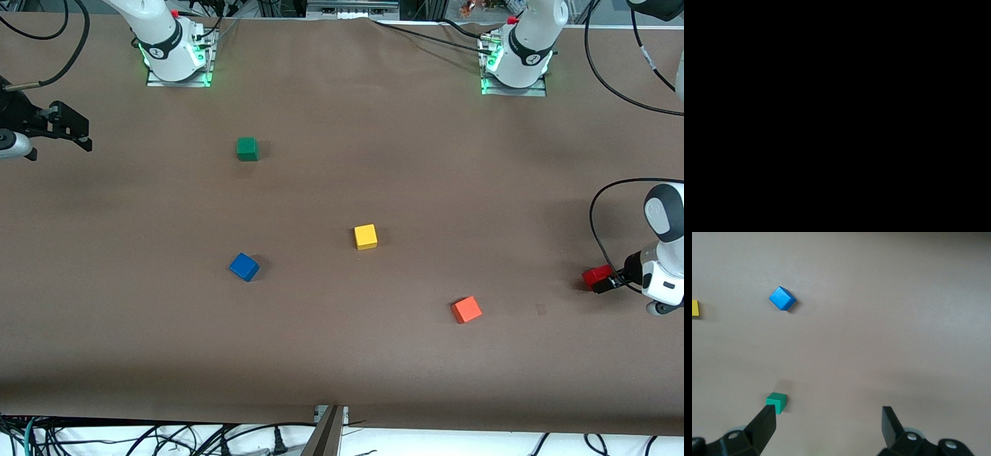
Prompt: Determine the axial distance between the fingertips and the blue block at (783, 299). Measure in mm. Roughly is fine.
Response: 378 millimeters

Prompt: Give the lateral move that would center the gripper on the blue block at (783, 299). Measure in mm. Roughly is fine.
Response: left by 158 millimeters

Prompt: To get the blue block at (783, 299) straight ahead of the gripper, up or down in its camera view?
Response: up

